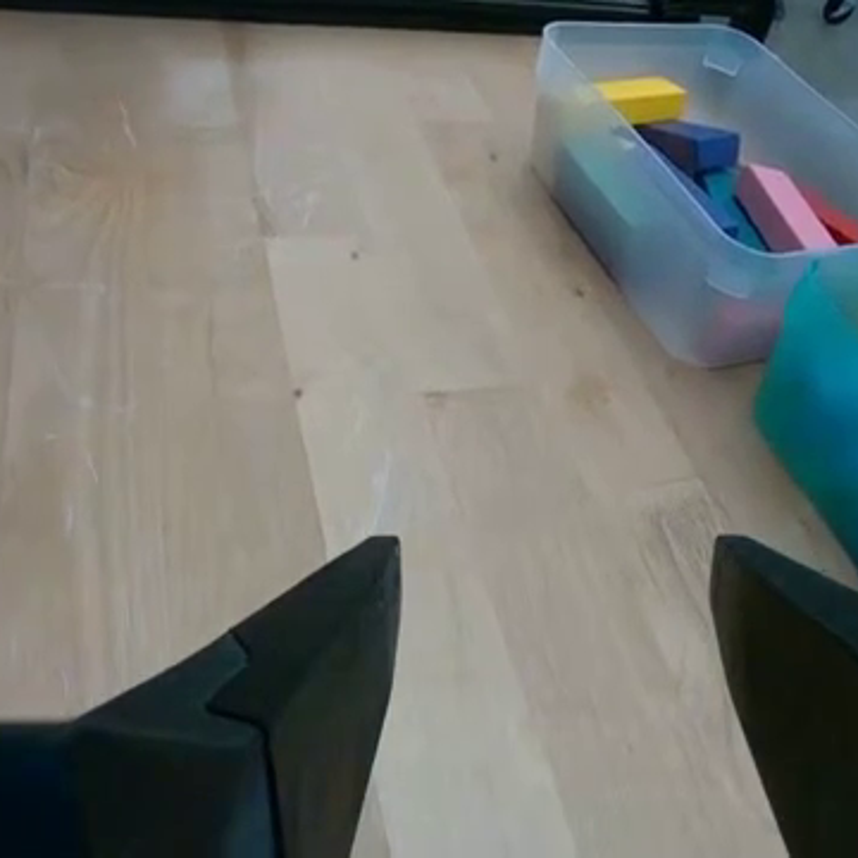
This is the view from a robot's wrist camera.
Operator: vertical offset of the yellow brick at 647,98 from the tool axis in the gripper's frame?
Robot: 7.7 cm up.
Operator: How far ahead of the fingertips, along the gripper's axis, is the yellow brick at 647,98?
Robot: 32.9 cm.
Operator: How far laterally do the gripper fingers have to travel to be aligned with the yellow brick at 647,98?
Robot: 7.1 cm to the right.
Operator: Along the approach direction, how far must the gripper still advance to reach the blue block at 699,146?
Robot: 29.2 cm.
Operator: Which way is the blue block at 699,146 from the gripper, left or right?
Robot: Right.
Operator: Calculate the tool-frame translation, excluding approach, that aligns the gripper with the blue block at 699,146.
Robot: 9.0 cm to the right, then 5.4 cm up.
